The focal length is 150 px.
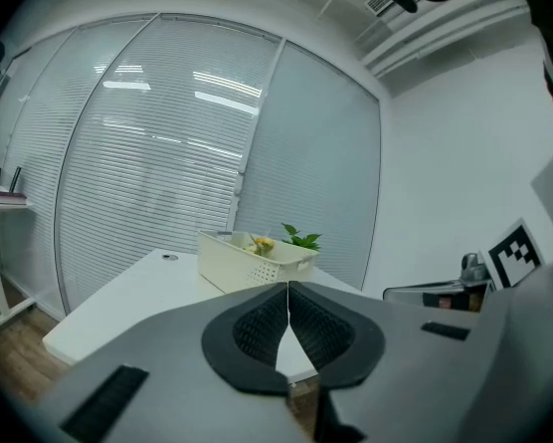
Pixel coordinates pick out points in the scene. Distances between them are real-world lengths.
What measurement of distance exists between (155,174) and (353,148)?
127.1 centimetres

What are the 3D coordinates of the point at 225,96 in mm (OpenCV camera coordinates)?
(-295, -684, 658)

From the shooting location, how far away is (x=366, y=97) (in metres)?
1.03

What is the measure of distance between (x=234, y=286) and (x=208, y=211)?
1.468ft

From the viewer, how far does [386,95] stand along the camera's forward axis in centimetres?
114.3

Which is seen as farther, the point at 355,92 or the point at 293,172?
the point at 355,92

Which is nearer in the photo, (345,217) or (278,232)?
(278,232)

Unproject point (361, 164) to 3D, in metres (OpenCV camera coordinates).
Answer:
(0.665, -0.445, 1.022)

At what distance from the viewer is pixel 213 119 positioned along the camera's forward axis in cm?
65.7

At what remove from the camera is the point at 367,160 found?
104.6cm

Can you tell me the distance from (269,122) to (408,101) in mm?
1665

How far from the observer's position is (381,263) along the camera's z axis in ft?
3.55

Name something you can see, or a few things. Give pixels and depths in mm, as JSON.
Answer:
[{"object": "basket", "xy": [239, 259], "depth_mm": 361}]

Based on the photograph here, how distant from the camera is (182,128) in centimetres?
61.1

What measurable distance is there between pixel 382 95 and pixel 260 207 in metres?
1.87

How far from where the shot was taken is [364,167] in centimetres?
103.5

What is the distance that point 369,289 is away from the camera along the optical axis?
1.10 meters

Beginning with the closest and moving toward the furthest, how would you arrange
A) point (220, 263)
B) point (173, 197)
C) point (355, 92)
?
1. point (220, 263)
2. point (173, 197)
3. point (355, 92)
